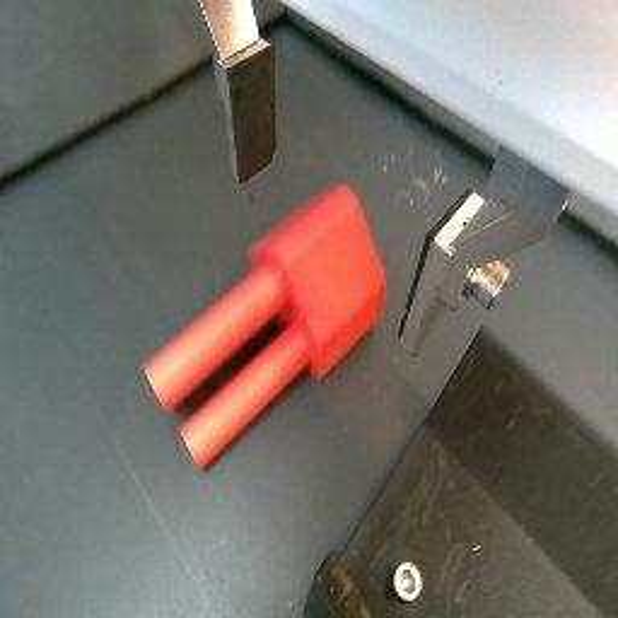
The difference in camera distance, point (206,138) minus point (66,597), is 12.0 centimetres.
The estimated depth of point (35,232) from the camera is 21.9 centimetres.
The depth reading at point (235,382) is 16.3 centimetres.
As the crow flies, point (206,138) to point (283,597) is 21.6 centimetres.
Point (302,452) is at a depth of 16.8 centimetres.
